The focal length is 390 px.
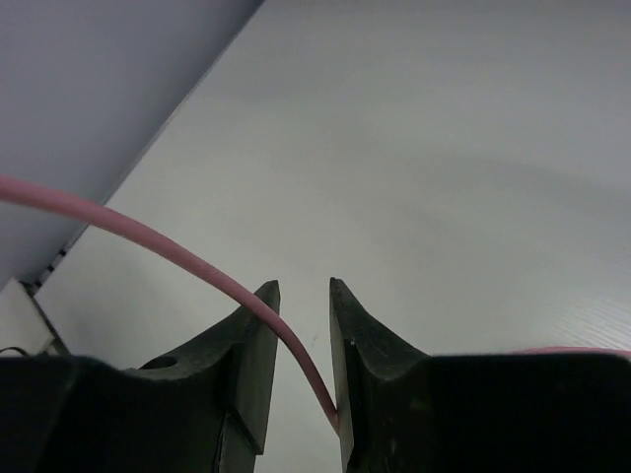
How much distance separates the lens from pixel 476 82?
392 mm

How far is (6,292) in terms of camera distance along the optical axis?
0.58m

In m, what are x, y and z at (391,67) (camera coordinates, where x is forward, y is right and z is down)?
(0.453, 0.087, -0.201)

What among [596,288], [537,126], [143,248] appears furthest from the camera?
[143,248]

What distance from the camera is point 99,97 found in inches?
22.93

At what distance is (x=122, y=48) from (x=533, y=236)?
608mm

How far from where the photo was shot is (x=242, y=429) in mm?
81

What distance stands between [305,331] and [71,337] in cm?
32.9

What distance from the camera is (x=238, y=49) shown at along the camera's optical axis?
0.62 metres

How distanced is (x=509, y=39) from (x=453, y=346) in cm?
32.1

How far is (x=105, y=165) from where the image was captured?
627mm

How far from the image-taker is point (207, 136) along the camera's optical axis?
55.2 centimetres

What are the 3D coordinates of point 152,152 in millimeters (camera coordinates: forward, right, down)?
(595, -254, -134)

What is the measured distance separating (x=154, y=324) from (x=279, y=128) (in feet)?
0.91

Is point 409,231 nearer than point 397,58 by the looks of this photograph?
Yes

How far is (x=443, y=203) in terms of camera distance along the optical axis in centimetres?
34.9

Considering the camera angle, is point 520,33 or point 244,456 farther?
point 520,33
